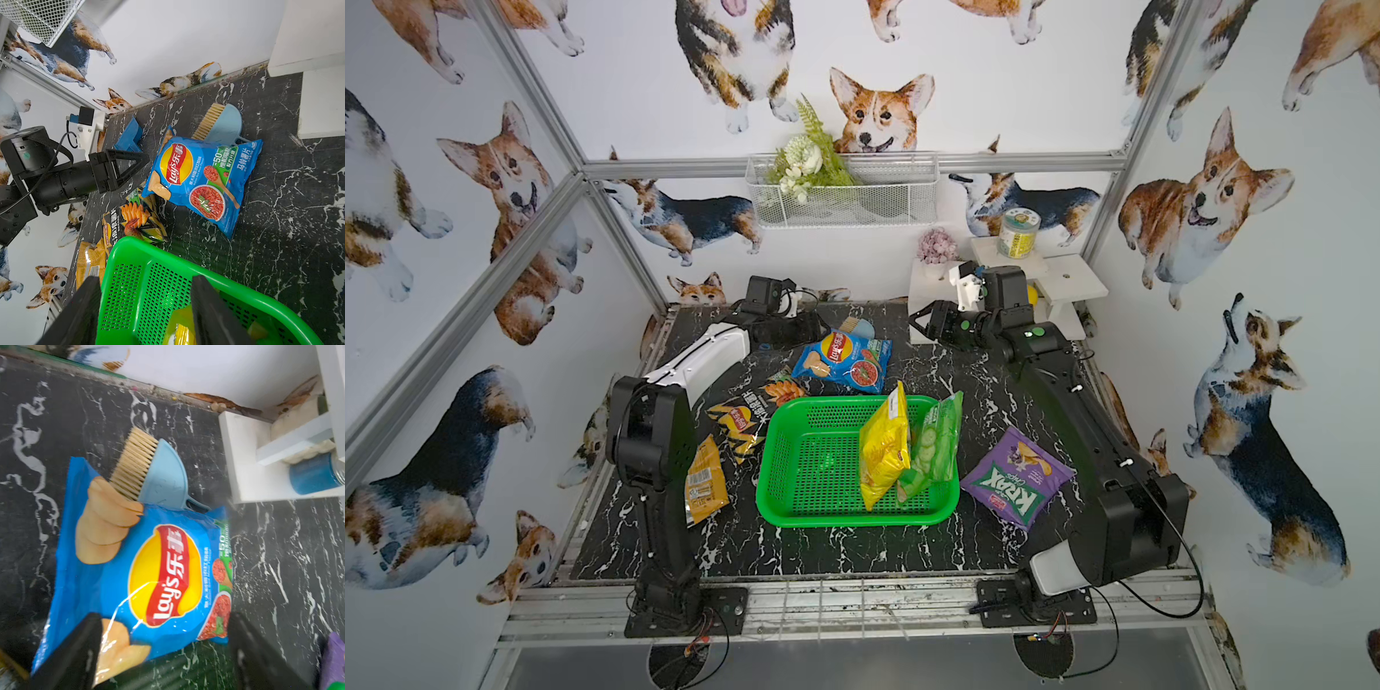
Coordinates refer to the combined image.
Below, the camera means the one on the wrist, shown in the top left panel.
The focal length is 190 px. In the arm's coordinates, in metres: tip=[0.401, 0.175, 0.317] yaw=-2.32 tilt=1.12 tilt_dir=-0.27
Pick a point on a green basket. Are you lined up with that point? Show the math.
Green basket: pixel (251, 292)
Spot straight below the gripper: (286, 280)
Offset right in the image ≈ -0.021 m
Offset up in the image ≈ -0.011 m
Image right, in the arm's axes = (cos(yaw), sin(yaw)) = (cos(-2.32), sin(-2.32)) = (-0.681, -0.732)
Image up, in the arm's axes = (-sin(yaw), cos(yaw)) = (0.732, -0.681)
Move = offset right × image right + offset up × image up = -0.021 × (-0.681, -0.732) + (-0.011) × (0.732, -0.681) = (0.006, 0.023) m
Goal = tip + move = (0.401, 0.175) + (0.006, 0.023) = (0.407, 0.198) m
Distance to move = √(0.006² + 0.023²) = 0.024 m
Lined up (within 0.02 m)? 0.024 ≥ 0.02, so no
